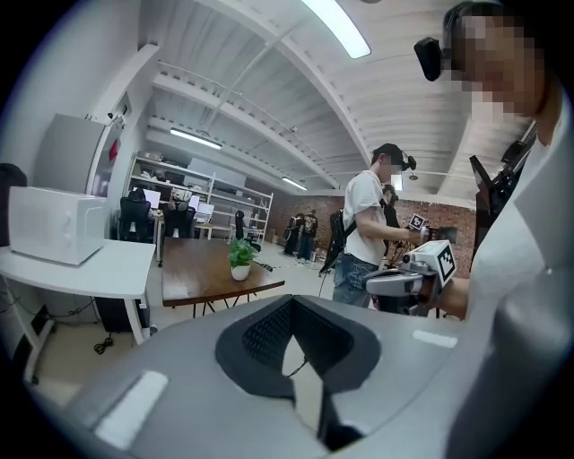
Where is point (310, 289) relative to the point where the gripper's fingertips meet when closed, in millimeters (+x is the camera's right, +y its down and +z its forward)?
(363, 1033, 2185)

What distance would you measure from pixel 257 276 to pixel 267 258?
114.83 inches

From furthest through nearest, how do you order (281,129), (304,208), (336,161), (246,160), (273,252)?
(304,208) > (273,252) > (246,160) > (336,161) > (281,129)

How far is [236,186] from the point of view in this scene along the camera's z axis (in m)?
3.520

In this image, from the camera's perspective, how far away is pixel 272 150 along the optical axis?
10.652ft

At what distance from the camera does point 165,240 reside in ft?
2.928

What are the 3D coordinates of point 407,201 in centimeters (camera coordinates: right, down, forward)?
(325.0, -74.9, 304.7)

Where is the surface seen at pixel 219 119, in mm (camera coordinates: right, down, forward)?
(-1450, -2237, 2176)

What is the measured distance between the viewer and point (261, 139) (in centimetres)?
281.1

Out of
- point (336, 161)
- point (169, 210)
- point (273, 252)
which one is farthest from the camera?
point (273, 252)

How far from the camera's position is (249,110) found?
1905 mm

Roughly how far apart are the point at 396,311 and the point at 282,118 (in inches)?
111.60

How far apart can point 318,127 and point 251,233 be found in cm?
298.5

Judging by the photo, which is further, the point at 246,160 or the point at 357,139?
the point at 246,160

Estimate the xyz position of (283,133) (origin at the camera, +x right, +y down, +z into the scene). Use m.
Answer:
(-0.125, -1.961, 2.470)

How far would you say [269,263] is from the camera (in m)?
3.292

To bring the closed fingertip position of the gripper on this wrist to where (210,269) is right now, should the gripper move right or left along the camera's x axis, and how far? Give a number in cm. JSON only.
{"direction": "left", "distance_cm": 45.6}

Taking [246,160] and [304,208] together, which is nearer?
[246,160]

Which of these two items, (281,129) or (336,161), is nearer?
(281,129)

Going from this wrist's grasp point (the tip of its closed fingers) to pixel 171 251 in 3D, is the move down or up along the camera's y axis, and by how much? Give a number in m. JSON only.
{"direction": "down", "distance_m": 0.102}

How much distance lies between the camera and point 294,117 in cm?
197.8

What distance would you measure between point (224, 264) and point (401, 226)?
163.89 inches

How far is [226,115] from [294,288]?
3.222 m

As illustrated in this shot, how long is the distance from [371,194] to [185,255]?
3.782 ft

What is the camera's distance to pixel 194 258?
757 mm

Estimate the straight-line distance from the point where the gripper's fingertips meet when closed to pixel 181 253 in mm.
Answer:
995

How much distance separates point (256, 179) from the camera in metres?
4.468
